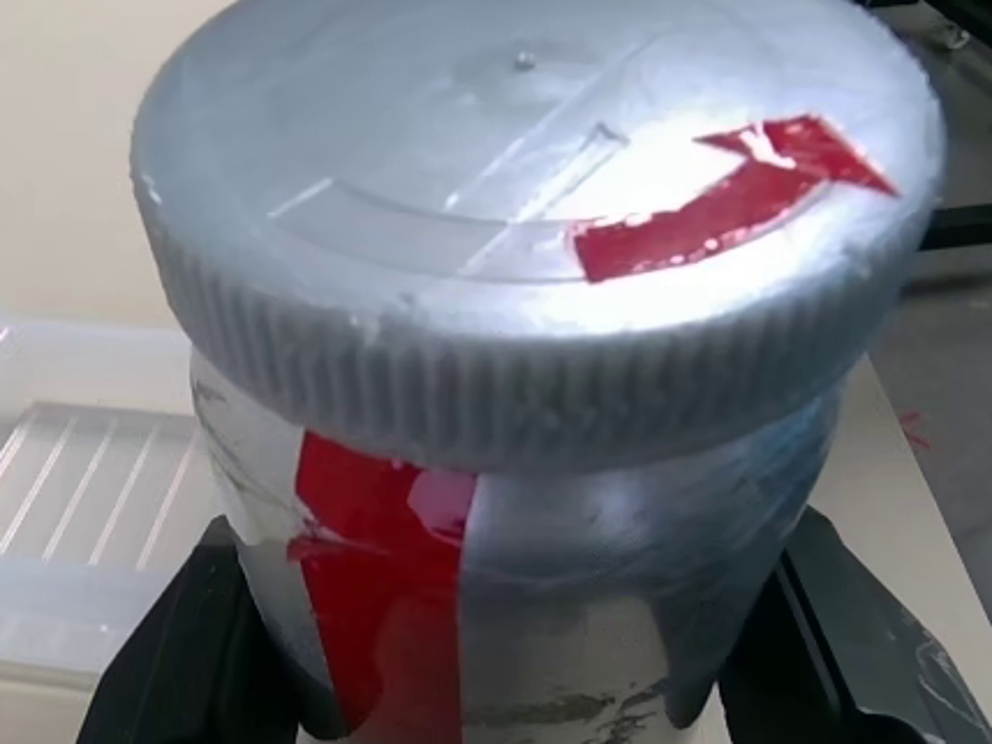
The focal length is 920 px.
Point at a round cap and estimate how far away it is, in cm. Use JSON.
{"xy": [509, 199], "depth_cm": 6.1}
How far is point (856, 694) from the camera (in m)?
0.08
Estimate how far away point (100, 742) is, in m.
0.08
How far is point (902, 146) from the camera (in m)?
0.06
